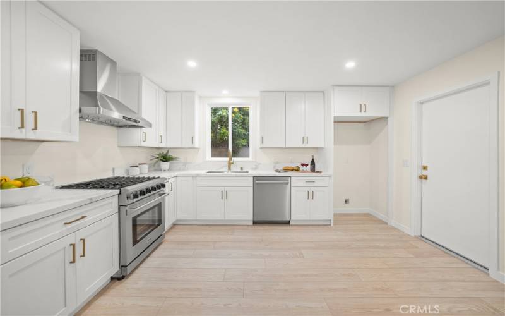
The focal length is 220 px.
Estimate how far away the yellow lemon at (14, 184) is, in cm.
154.1
